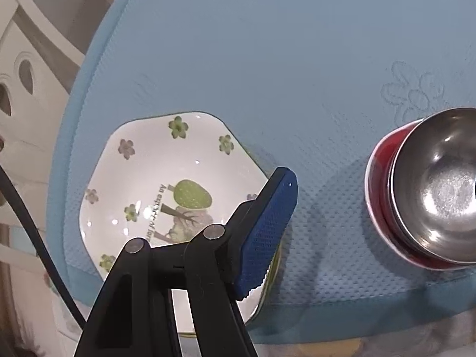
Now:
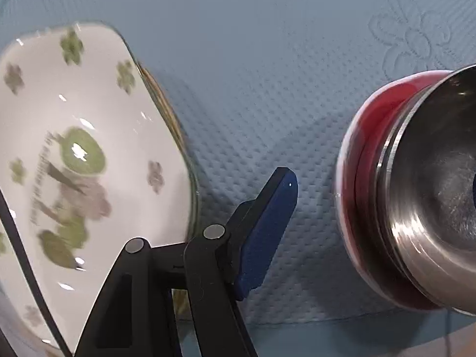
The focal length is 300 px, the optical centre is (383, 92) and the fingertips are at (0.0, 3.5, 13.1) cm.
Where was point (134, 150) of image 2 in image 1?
[237, 191]
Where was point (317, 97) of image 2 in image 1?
[351, 148]
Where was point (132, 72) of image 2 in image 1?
[232, 141]
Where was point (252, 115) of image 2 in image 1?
[310, 165]
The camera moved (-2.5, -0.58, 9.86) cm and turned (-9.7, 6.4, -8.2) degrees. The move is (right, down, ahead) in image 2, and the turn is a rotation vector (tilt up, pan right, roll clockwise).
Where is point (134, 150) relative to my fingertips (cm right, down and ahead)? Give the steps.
In image 1: (237, 191)
Lens distortion: too large to triangulate
Estimated depth ≈ 11.6 cm
Right of the camera ≈ -13.2 cm
Down from the camera ≈ 3.1 cm
Offset = (right, down, depth) - fingertips = (-13.2, 3.1, 11.6) - (0.0, 3.5, 13.1) = (-13.2, -0.4, -1.5) cm
Between the fingers? no
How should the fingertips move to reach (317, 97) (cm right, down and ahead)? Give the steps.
In image 1: (351, 148)
Lens distortion: small
Without the rotation = (351, 148) rotated by (9.7, -6.4, 8.2) degrees = (313, 90)
Shift in y = 90 - 97 = -7 px, too small to triangulate
Estimated depth ≈ 20.2 cm
Right of the camera = (x - centre x) * depth / focal length = (317 - 383) * 20.2 / 300 = -4.4 cm
Down from the camera = (y - centre y) * depth / focal length = (97 - 92) * 20.2 / 300 = 0.3 cm
Offset = (right, down, depth) - fingertips = (-4.4, 0.3, 20.2) - (0.0, 3.5, 13.1) = (-4.4, -3.2, 7.1) cm
Between the fingers? no
